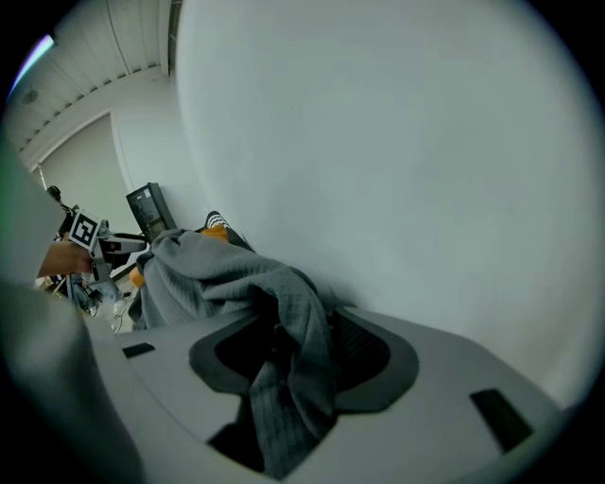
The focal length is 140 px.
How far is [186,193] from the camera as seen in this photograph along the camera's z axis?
168.9cm

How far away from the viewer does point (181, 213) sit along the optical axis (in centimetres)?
177.4
